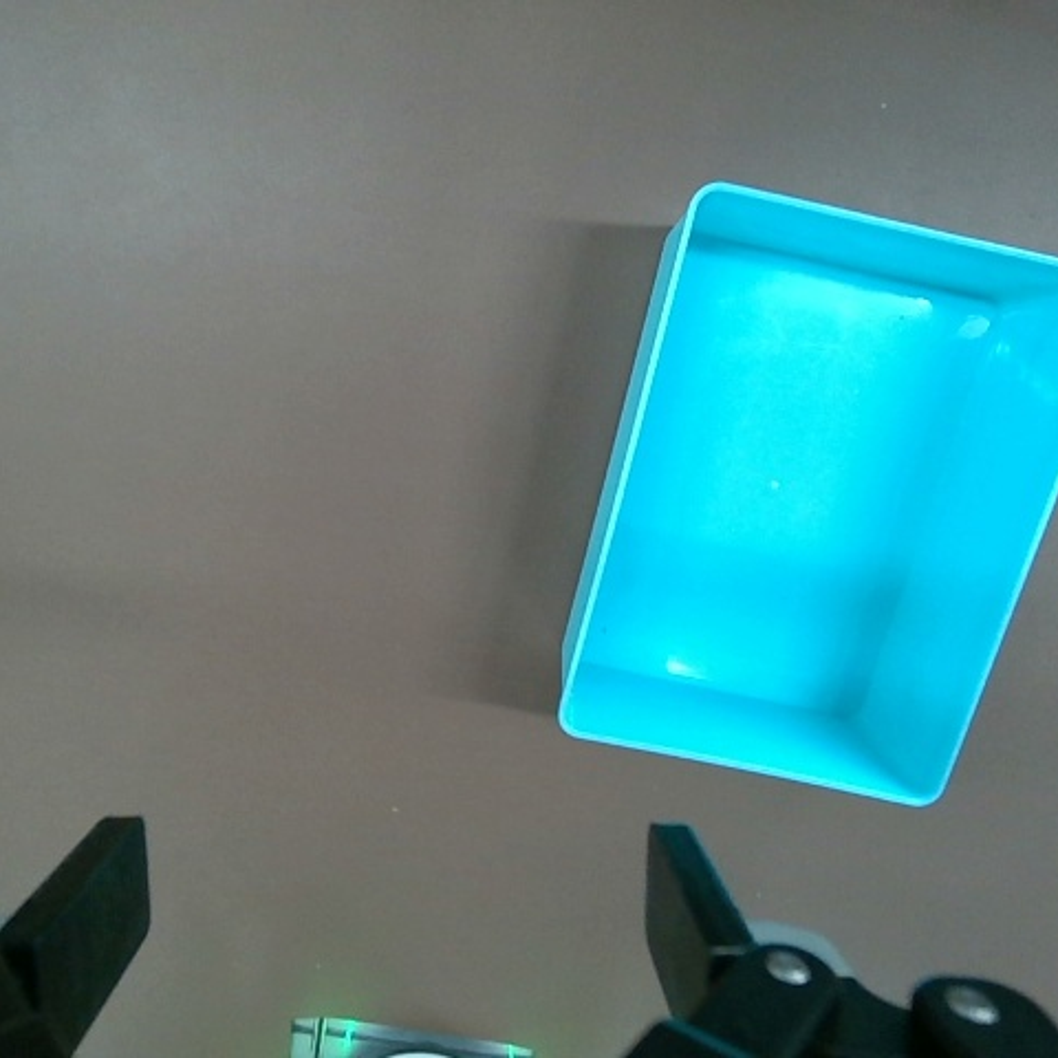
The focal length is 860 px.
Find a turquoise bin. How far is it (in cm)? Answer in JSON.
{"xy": [860, 391], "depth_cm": 55.7}
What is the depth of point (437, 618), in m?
0.602
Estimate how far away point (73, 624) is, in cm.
61.1
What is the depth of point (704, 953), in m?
0.113
